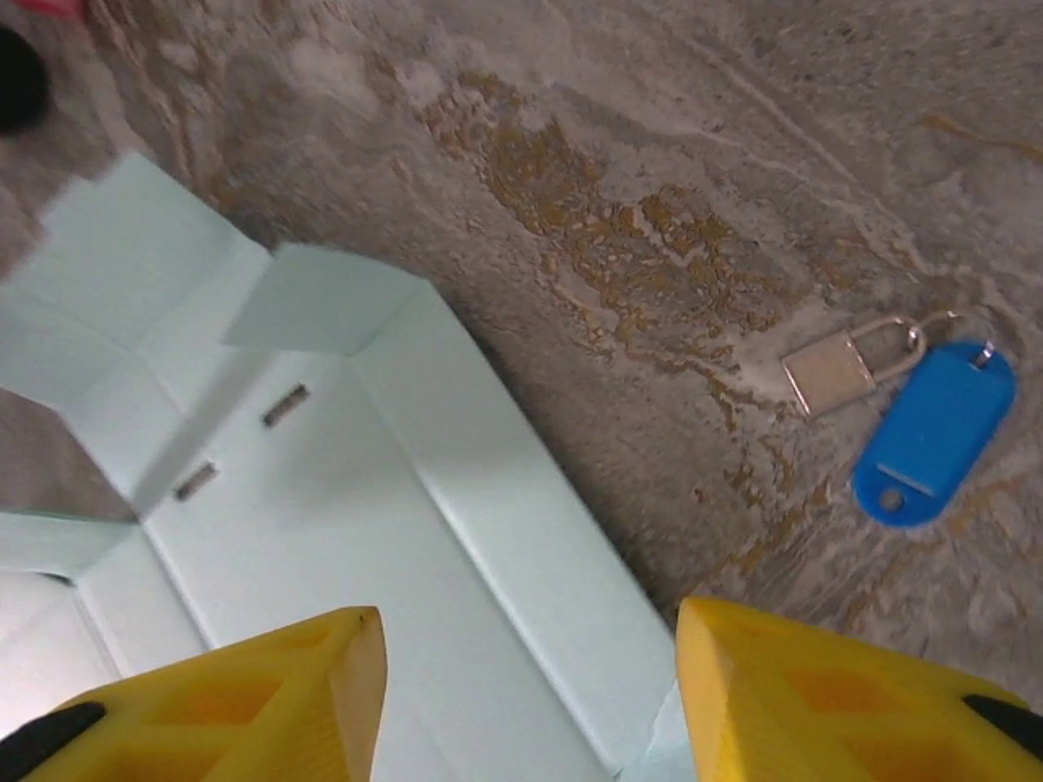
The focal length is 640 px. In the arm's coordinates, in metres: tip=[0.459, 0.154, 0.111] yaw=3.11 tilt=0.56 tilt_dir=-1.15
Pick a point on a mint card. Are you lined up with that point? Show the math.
Mint card: at (326, 538)
Spot straight below the gripper: (612, 532)
Offset right in the image ≈ -0.092 m
Offset up in the image ≈ -0.005 m
Image right, in the arm's axes = (cos(yaw), sin(yaw)) = (cos(3.11), sin(3.11)) = (-1.000, 0.032)
Image up, in the arm's axes = (-sin(yaw), cos(yaw)) = (-0.032, -1.000)
Move = offset right * image right + offset up * image up = -0.092 * (-1.000, 0.032) + (-0.005) * (-0.032, -1.000) = (0.092, 0.002) m
Goal = tip + move = (0.459, 0.154) + (0.092, 0.002) = (0.551, 0.156) m
Length of the move = sqrt(0.092^2 + 0.002^2) = 0.092 m
Lined up (within 0.02 m)? 0.092 >= 0.02, so no
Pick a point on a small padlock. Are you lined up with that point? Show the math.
Small padlock: at (848, 367)
Spot straight below the gripper: (612, 532)
Offset right in the image ≈ 0.062 m
Offset up in the image ≈ 0.043 m
Image right, in the arm's axes = (cos(yaw), sin(yaw)) = (cos(3.11), sin(3.11)) = (-1.000, 0.032)
Image up, in the arm's axes = (-sin(yaw), cos(yaw)) = (-0.032, -1.000)
Move = offset right * image right + offset up * image up = 0.062 * (-1.000, 0.032) + 0.043 * (-0.032, -1.000) = (-0.063, -0.041) m
Goal = tip + move = (0.459, 0.154) + (-0.063, -0.041) = (0.396, 0.113) m
Length of the move = sqrt((-0.063)^2 + (-0.041)^2) = 0.075 m
Lined up (within 0.02 m)? 0.075 >= 0.02, so no
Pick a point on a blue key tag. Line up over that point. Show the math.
Blue key tag: at (932, 432)
Spot straight below the gripper: (612, 532)
Offset right in the image ≈ 0.080 m
Offset up in the image ≈ 0.027 m
Image right, in the arm's axes = (cos(yaw), sin(yaw)) = (cos(3.11), sin(3.11)) = (-1.000, 0.032)
Image up, in the arm's axes = (-sin(yaw), cos(yaw)) = (-0.032, -1.000)
Move = offset right * image right + offset up * image up = 0.080 * (-1.000, 0.032) + 0.027 * (-0.032, -1.000) = (-0.081, -0.024) m
Goal = tip + move = (0.459, 0.154) + (-0.081, -0.024) = (0.378, 0.130) m
Length of the move = sqrt((-0.081)^2 + (-0.024)^2) = 0.084 m
Lined up before the move (within 0.02 m)? 0.084 >= 0.02, so no
